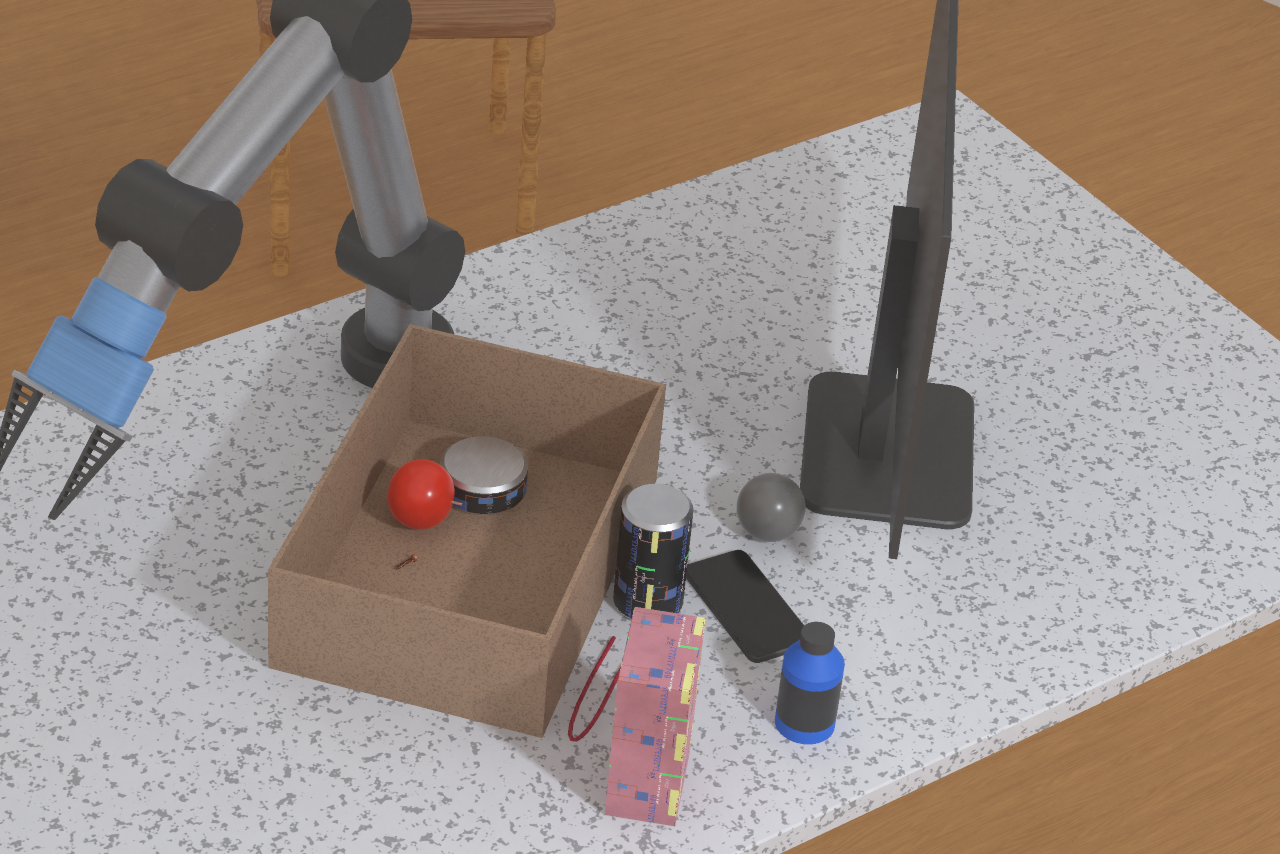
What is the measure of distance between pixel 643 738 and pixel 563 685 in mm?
192

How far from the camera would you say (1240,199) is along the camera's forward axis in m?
5.168

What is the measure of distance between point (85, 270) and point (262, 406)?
1.772 metres

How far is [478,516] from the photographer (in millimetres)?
2984

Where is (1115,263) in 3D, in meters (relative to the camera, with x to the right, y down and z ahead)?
(0.520, -0.179, 3.390)

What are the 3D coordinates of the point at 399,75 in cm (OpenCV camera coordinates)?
(-40.9, -59.7, 527.1)

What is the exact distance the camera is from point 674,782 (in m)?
2.658

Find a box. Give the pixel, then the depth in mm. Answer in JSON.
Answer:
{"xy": [654, 716], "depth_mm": 2613}

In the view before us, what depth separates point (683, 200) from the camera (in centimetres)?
342.2

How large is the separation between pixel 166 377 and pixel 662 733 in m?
0.764

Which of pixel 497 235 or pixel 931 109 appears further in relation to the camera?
pixel 497 235

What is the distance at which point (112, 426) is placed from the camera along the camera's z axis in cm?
271.1

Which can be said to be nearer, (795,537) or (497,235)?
(795,537)

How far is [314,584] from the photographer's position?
2.726 metres

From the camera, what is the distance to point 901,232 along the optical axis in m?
2.921

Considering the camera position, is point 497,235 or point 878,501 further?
point 497,235

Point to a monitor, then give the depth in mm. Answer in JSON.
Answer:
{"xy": [904, 343], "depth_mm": 2966}

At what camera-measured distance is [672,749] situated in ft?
8.641

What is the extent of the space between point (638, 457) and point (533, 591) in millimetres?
160
